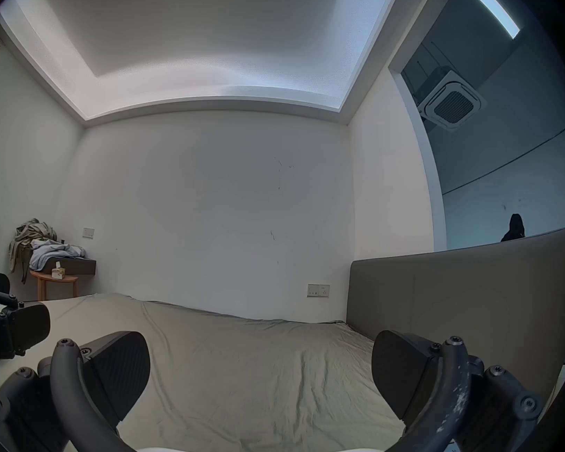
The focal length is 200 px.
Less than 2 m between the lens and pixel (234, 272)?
yep
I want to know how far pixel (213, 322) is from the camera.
1.11 m
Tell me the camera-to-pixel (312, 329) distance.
1.23 m
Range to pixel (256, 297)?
1.41 m
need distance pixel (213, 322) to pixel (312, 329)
0.67 m
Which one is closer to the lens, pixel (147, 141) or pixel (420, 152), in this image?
pixel (420, 152)
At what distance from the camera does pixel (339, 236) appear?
1.58 m
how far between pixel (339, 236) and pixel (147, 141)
2.04 m
